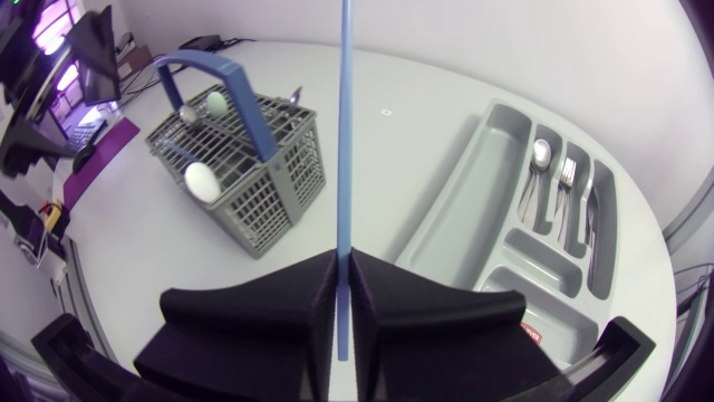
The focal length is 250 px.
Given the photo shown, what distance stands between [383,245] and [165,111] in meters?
0.684

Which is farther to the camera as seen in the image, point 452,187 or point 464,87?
point 464,87

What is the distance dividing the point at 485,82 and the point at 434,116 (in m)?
0.255

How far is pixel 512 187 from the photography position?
11.26 inches

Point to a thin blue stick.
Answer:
[344, 134]

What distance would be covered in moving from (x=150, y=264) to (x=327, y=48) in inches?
27.84

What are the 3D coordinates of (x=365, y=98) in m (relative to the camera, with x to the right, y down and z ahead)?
(0.037, -0.178, 0.483)

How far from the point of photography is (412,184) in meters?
0.342

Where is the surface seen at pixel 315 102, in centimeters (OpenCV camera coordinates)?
(-6.3, -17.3, 48.9)

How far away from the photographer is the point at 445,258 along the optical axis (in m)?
0.269

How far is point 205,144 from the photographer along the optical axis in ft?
0.786

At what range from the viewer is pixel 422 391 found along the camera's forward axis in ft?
0.095

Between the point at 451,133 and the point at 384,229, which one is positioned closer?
the point at 384,229

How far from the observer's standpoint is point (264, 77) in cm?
59.3

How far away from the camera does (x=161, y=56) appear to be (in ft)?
3.501

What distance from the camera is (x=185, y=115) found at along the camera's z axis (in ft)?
0.754

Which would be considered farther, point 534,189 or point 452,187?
point 534,189

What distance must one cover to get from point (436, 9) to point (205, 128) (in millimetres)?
558
